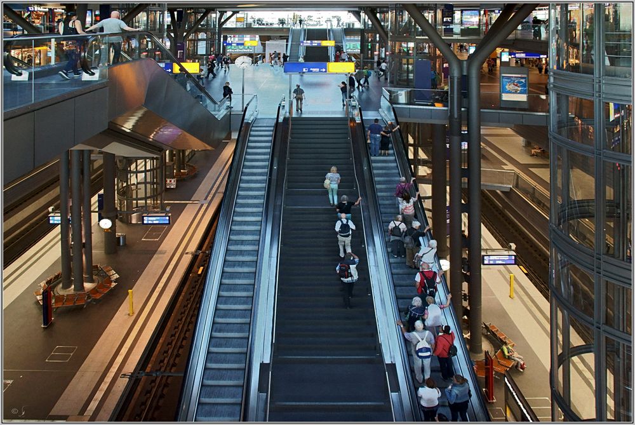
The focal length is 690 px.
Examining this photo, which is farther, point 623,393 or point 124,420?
point 124,420

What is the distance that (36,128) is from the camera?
915 centimetres

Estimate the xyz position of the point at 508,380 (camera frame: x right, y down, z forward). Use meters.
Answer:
(4.51, 3.96, 16.22)

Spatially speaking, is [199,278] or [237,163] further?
[199,278]

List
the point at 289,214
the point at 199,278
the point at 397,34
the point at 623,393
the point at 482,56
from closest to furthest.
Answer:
the point at 623,393 → the point at 289,214 → the point at 482,56 → the point at 199,278 → the point at 397,34

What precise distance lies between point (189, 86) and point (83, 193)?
5616 millimetres

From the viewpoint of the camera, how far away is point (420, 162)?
35531mm

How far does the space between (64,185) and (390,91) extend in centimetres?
1233

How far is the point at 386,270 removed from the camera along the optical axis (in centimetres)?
1436

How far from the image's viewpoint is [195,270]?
86.6ft

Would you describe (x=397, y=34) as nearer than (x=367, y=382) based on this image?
No

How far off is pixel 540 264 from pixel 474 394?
19776 millimetres

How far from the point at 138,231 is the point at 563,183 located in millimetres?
23756

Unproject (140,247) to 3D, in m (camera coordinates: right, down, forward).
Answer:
(-7.33, 1.44, 28.47)

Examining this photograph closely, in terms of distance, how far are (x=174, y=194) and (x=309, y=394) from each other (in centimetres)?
2755

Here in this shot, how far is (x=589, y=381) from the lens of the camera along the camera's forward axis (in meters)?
9.26

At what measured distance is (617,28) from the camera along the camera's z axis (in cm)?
869

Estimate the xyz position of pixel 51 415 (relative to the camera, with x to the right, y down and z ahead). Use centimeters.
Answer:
(-575, 439, 1488)

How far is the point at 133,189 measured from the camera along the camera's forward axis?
29.6 meters

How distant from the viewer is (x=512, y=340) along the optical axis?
2011 cm

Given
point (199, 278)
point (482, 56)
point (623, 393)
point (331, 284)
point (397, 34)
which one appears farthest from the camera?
point (397, 34)

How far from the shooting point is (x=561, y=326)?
412 inches

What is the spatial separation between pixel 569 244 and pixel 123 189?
22.8 m
